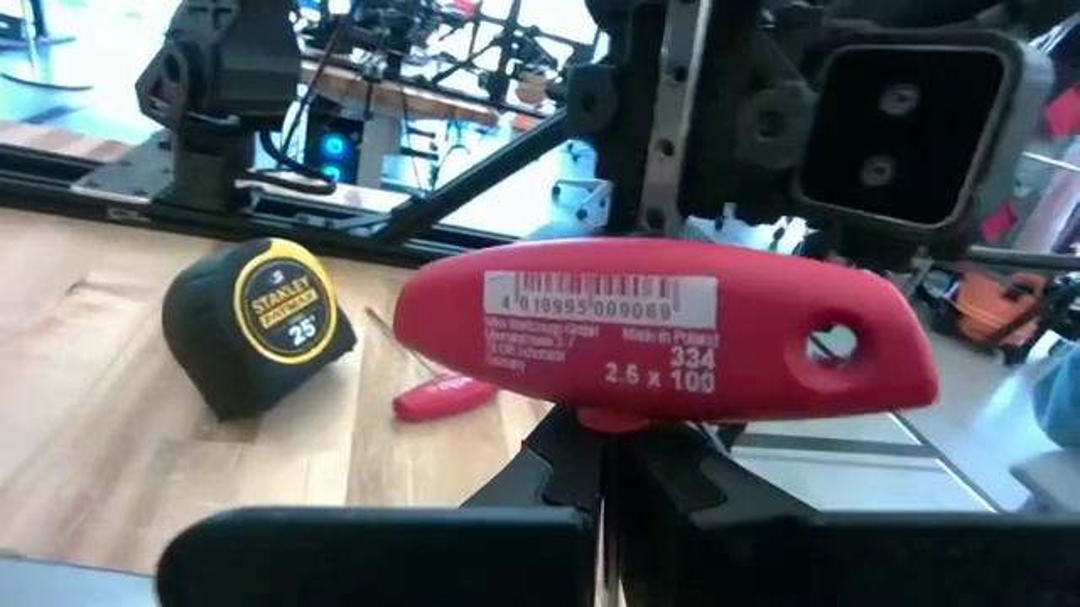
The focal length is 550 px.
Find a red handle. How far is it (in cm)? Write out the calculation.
Position in the image: (643, 327)
Edges: (396, 317), (925, 341)
Size in pixels = √((925 - 396)² + (341 - 317)²) = 530 px
Physical size ≈ 7.8 cm
Depth = focal length · physical size / size in pixels = 550 · 7.8 / 530 = 8.1 cm
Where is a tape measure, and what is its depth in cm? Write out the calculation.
Position in the image: (257, 327)
Edges: (184, 368), (324, 271)
Size in pixels = √((324 - 184)² + (368 - 271)²) = 170 px
Physical size ≈ 8.5 cm
Depth = focal length · physical size / size in pixels = 550 · 8.5 / 170 = 27.5 cm
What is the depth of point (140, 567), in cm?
21.1
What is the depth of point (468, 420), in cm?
33.9
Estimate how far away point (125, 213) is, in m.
0.411
